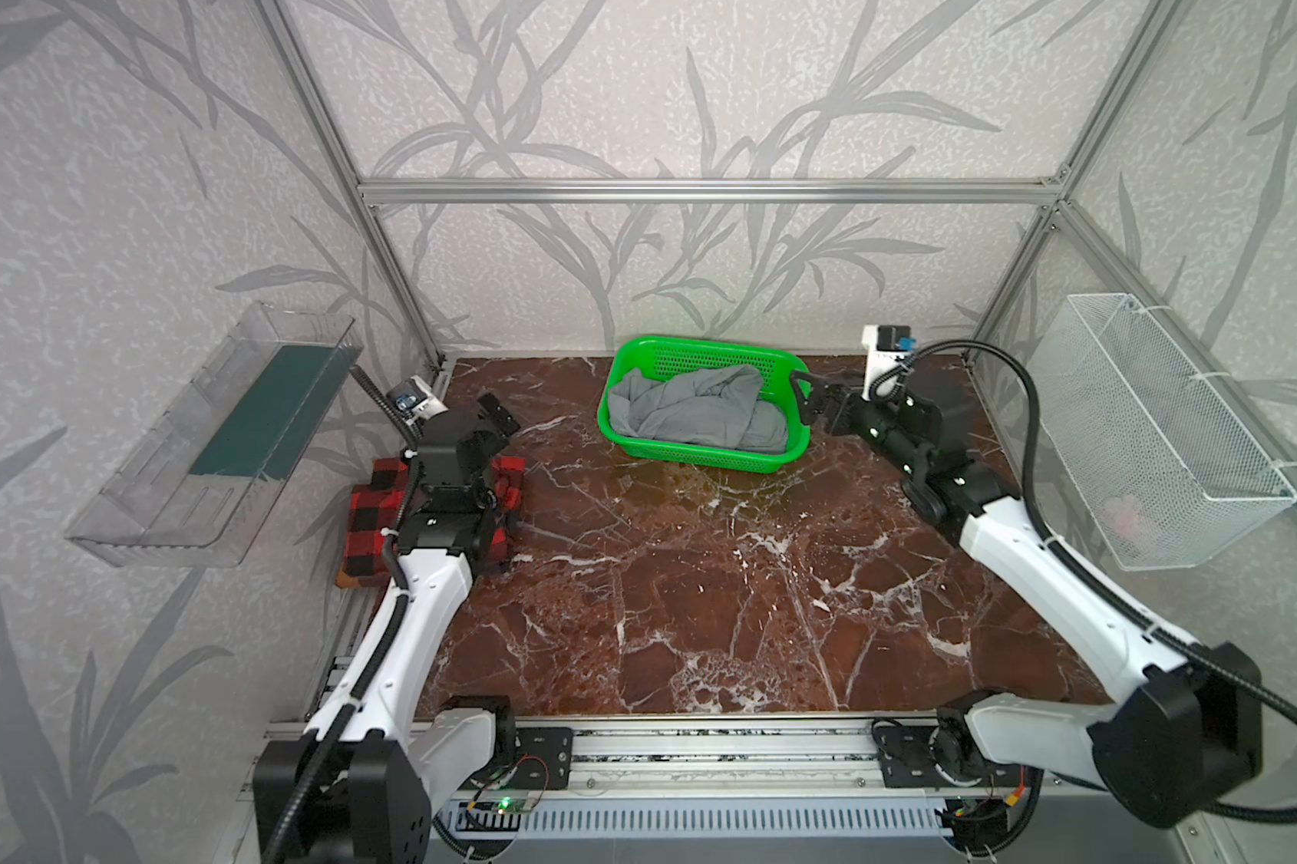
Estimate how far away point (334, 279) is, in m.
0.947
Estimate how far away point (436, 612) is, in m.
0.510
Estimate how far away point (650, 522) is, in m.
0.989
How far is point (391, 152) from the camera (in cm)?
93.9
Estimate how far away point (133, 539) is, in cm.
59.8
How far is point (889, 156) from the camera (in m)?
0.956
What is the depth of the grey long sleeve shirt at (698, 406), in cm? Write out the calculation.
Edges: (698, 367), (698, 445)
Physical span ≈ 15.3 cm
Span in the image = 445 - 367 = 78 px
Focal length ≈ 570 px
Depth = focal length × physical span / span in the image = 570 × 15.3 / 78 = 111.8 cm
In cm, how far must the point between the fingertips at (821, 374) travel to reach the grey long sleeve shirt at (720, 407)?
33.7
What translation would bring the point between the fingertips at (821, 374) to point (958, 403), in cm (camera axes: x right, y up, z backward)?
8.5, -4.1, 21.2
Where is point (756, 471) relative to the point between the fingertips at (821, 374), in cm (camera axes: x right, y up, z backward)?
-5.5, -16.5, -25.8
